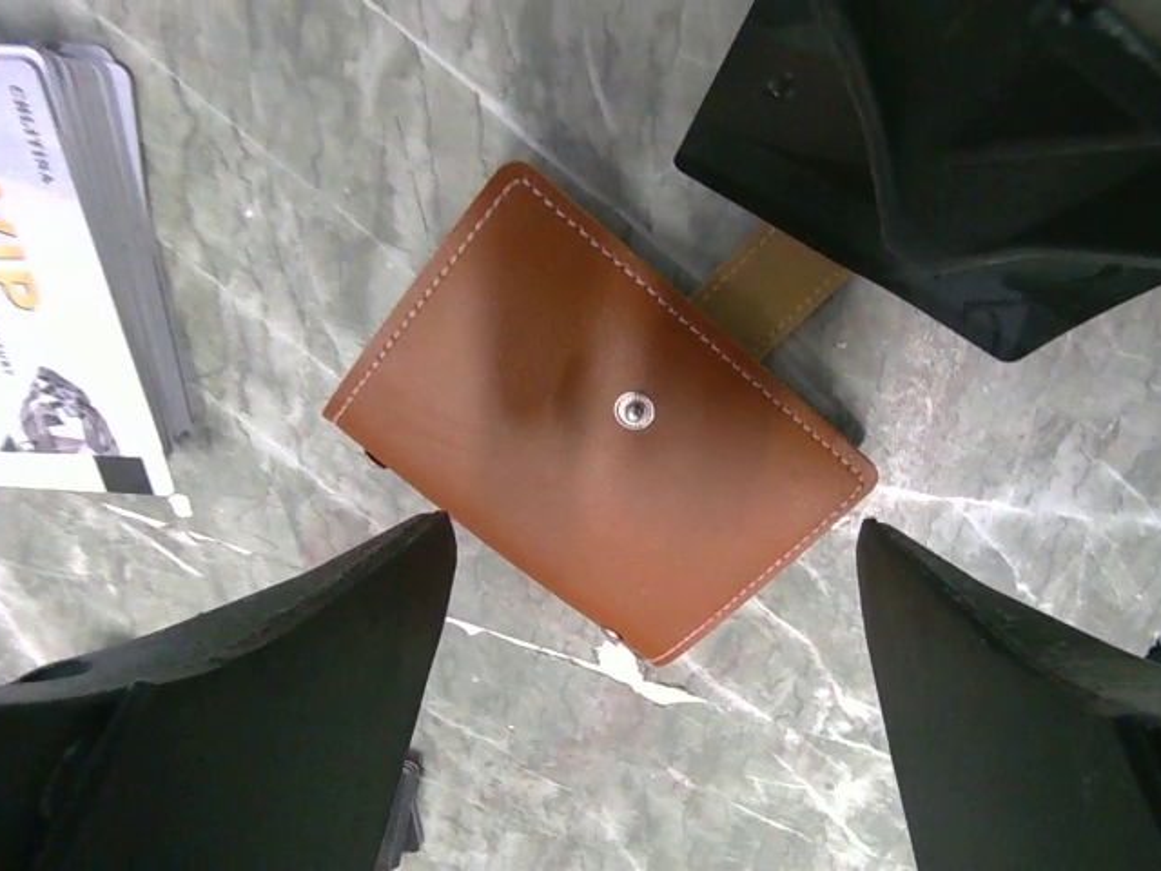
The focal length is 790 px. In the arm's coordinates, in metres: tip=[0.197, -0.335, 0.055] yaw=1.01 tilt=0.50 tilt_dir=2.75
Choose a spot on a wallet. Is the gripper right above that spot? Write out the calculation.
Wallet: pixel (561, 403)
Going straight down, the gripper lands at: (673, 459)
Error right in the image ~ -0.024 m
Error up in the image ~ 0.014 m
Image right, in the arm's axes = (cos(yaw), sin(yaw)) = (cos(1.01), sin(1.01)) = (0.532, 0.847)
Image up, in the arm's axes = (-sin(yaw), cos(yaw)) = (-0.847, 0.532)
Move = error right * image right + error up * image up = -0.024 * (0.532, 0.847) + 0.014 * (-0.847, 0.532) = (-0.025, -0.013) m
Target = tip + move = (0.197, -0.335) + (-0.025, -0.013) = (0.172, -0.348) m
Distance to move = sqrt((-0.025)**2 + (-0.013)**2) = 0.028 m
Lined up (within 0.02 m)? 0.028 >= 0.02, so no
